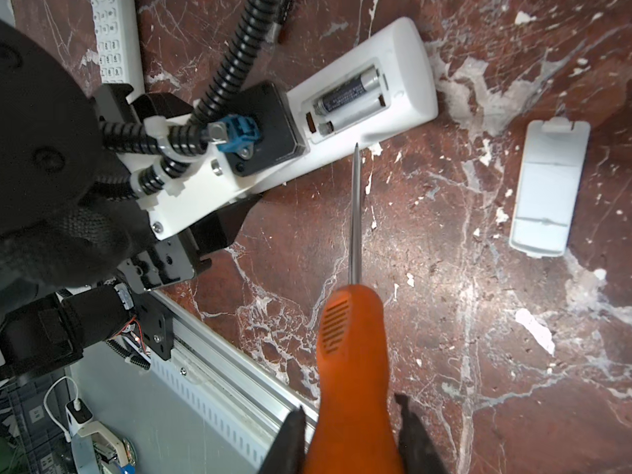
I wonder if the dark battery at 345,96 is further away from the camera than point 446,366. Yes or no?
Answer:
No
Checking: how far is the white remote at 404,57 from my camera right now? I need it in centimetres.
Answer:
From where the picture was taken, the white remote at 404,57 is about 16.1 cm away.
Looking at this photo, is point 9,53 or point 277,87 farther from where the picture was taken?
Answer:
Comparing point 277,87 and point 9,53, the more distant object is point 277,87.
